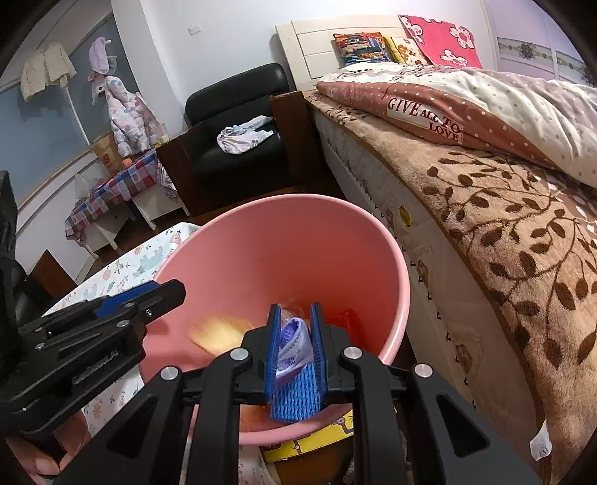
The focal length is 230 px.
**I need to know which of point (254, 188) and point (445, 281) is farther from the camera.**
point (254, 188)

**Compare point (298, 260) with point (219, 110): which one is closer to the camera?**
point (298, 260)

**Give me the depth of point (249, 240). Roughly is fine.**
around 26 centimeters

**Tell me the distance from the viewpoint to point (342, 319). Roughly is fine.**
around 30 centimeters

